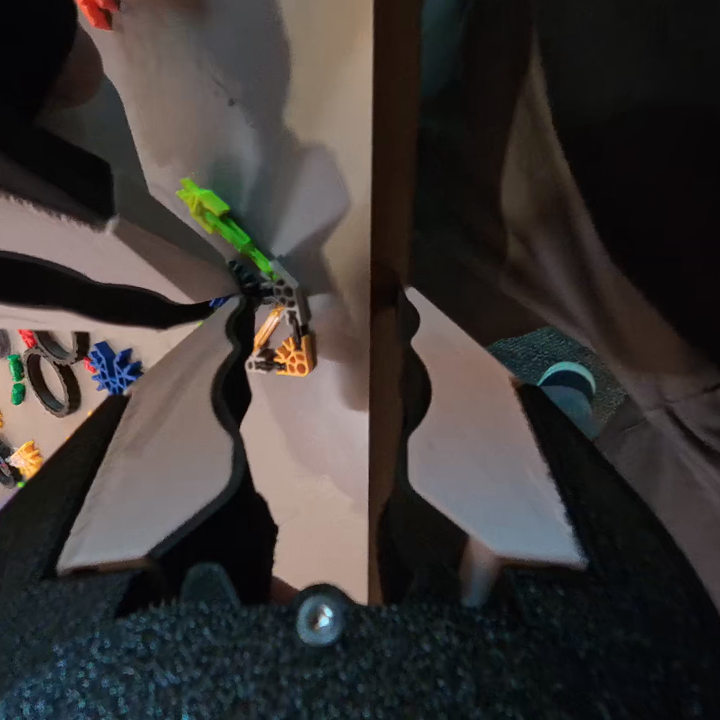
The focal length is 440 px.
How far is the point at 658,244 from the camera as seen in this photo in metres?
0.137

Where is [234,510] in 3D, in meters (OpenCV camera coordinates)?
(-0.020, 0.024, 0.070)

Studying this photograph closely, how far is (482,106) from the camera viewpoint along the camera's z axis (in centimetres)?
18.9

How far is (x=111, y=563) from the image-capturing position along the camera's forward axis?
60 mm

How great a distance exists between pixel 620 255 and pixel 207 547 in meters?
0.157

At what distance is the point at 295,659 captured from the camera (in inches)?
1.95

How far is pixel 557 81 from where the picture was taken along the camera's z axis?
0.139 metres

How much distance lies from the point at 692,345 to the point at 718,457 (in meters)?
0.049

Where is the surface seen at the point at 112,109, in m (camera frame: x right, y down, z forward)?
(-0.065, -0.065, 0.107)

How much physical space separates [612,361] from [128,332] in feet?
0.730

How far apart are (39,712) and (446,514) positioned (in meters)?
0.053

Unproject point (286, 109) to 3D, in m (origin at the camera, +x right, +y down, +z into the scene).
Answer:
(-0.022, -0.073, 0.122)

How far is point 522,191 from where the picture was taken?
0.635 ft

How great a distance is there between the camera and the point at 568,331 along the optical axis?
0.727 ft

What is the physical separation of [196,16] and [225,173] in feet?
0.147

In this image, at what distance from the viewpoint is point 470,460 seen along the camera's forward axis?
79mm

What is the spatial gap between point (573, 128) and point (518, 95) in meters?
0.056

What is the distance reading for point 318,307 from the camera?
142mm
